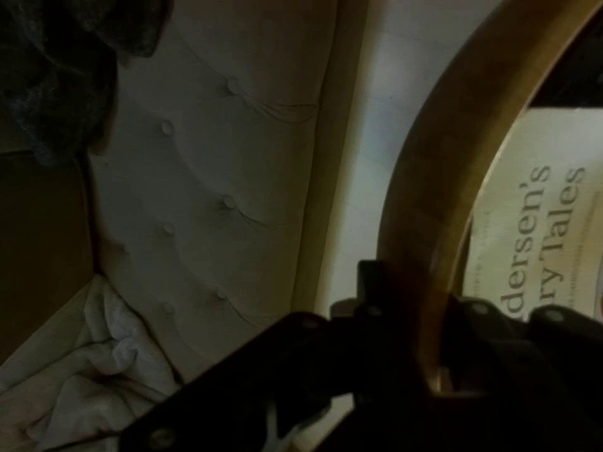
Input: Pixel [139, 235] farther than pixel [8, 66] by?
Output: It's 8.6 inches farther away.
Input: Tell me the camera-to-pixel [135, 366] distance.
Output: Approximately 32.1 inches.
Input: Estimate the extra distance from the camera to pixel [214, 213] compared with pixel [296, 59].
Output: My estimate is 4.7 inches.
